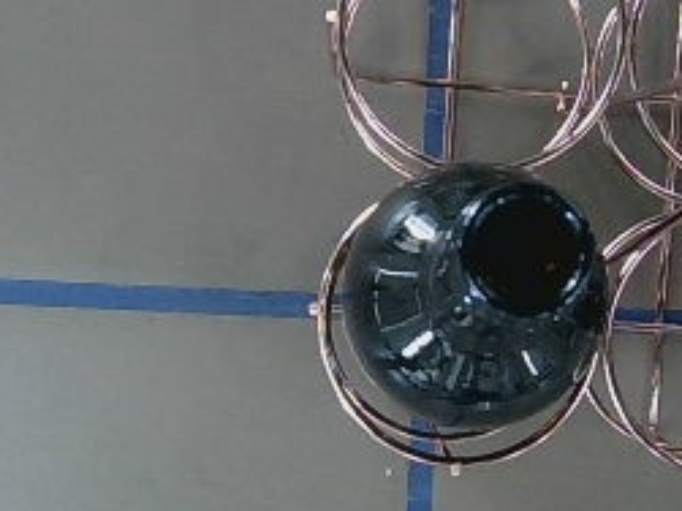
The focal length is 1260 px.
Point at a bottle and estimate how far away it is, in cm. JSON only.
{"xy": [471, 275], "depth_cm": 23.7}
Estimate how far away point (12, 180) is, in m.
0.482
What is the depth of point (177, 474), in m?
0.493
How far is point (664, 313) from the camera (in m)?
0.493
